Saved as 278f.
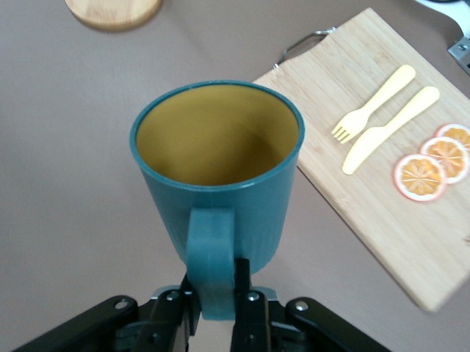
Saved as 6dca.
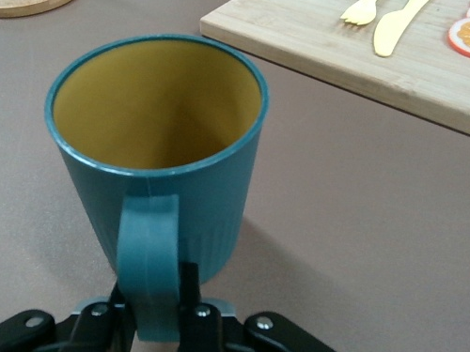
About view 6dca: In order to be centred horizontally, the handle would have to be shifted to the right.
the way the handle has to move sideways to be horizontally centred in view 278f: left.
